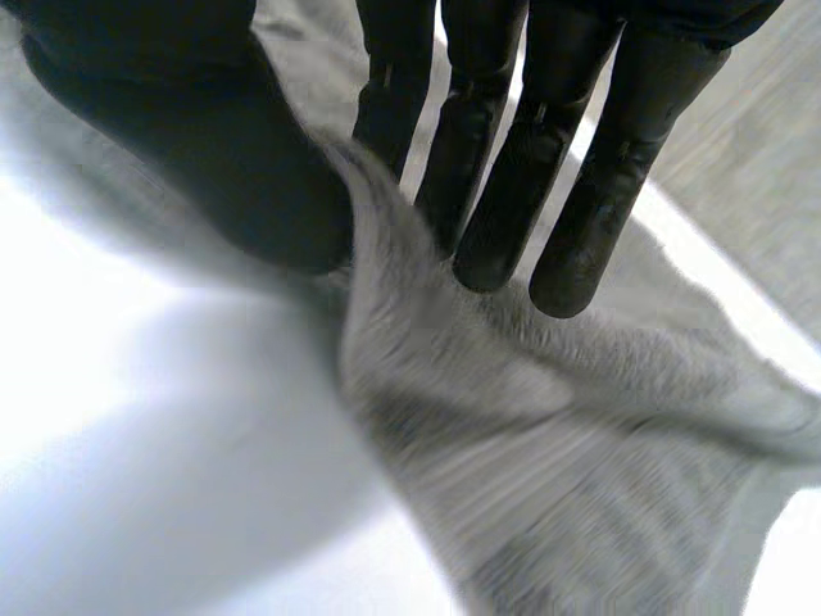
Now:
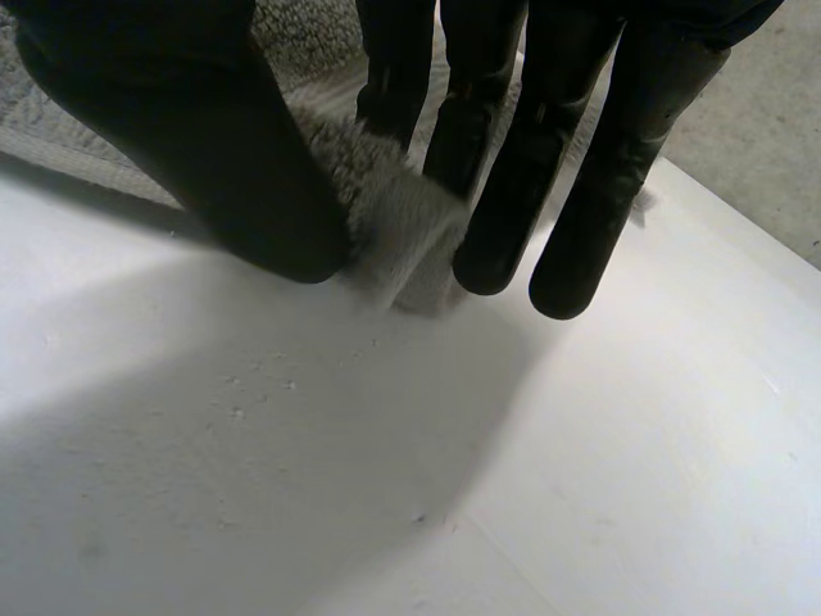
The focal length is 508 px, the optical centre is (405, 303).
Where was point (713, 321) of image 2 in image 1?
out of view
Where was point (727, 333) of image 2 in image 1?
out of view
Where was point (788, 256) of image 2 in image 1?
out of view
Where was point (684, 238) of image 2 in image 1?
out of view
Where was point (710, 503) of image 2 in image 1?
out of view
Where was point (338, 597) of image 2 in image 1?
out of view
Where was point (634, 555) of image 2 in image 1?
out of view
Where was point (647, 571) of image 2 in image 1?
out of view
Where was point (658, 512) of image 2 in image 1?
out of view
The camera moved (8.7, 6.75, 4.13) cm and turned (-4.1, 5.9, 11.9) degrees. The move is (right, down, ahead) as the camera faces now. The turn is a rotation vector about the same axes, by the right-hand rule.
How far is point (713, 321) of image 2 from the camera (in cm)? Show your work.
Match in image 1: out of view, so can't triangulate
Estimated depth ≈ 24.5 cm
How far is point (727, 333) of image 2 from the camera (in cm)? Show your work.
Match in image 1: out of view, so can't triangulate
Estimated depth ≈ 24.4 cm
